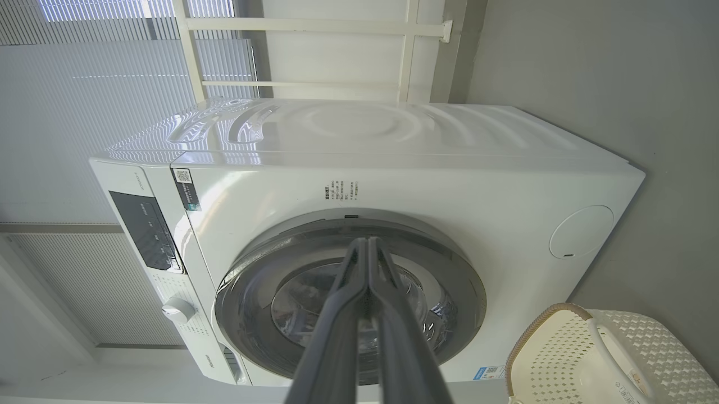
[INFO] the surface at [585, 107] camera range: 45.9 cm.
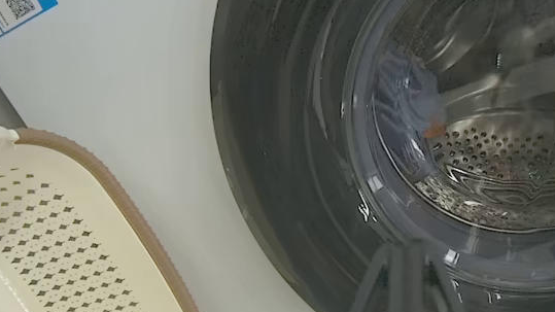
[INFO] the surface at [360, 96] camera range: 38.7 cm.
